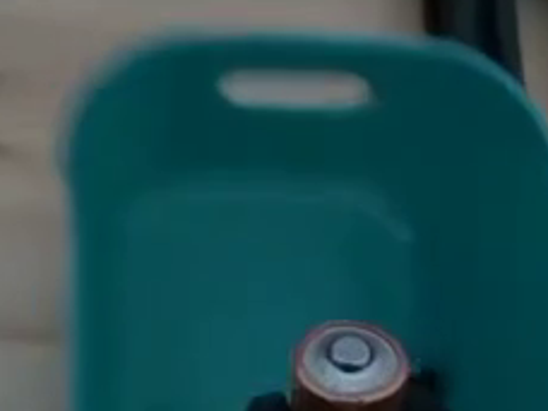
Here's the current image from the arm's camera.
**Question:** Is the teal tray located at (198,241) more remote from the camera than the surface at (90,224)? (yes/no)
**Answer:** Yes.

